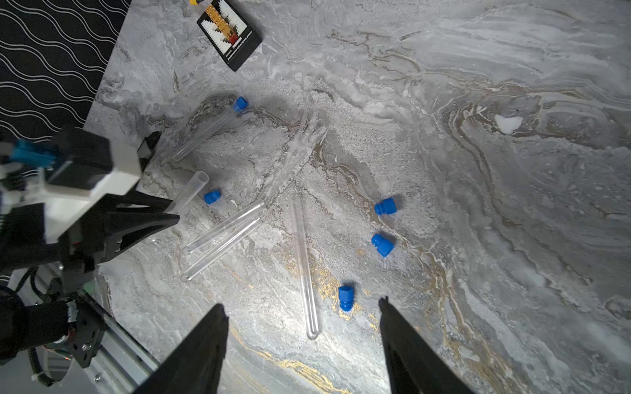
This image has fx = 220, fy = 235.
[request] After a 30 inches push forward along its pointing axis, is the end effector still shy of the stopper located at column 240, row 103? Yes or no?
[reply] No.
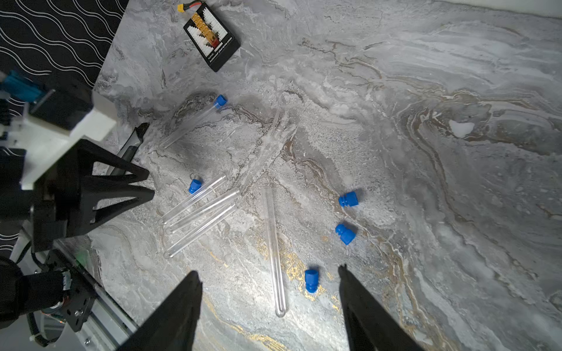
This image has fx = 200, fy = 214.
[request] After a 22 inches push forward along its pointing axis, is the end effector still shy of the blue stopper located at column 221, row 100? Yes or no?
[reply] No.
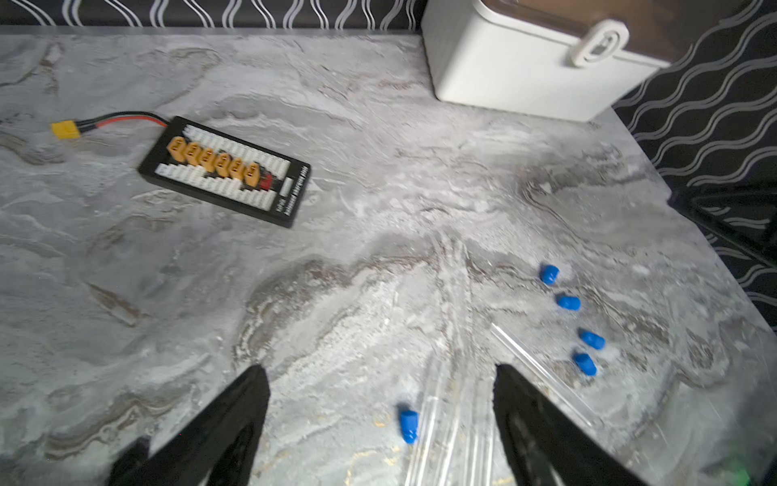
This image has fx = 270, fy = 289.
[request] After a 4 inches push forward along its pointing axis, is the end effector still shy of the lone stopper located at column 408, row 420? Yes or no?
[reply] No.
